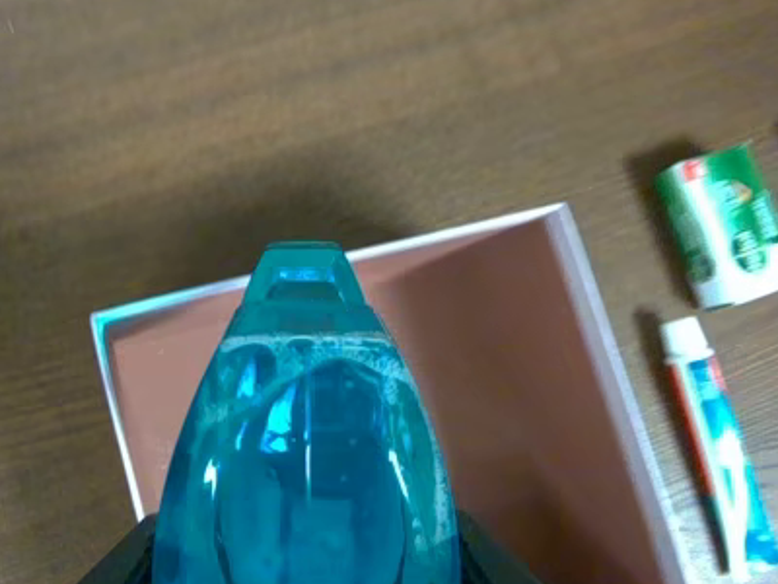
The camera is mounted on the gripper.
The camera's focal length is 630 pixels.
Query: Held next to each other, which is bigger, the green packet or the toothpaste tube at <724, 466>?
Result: the toothpaste tube
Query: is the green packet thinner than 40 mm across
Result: no
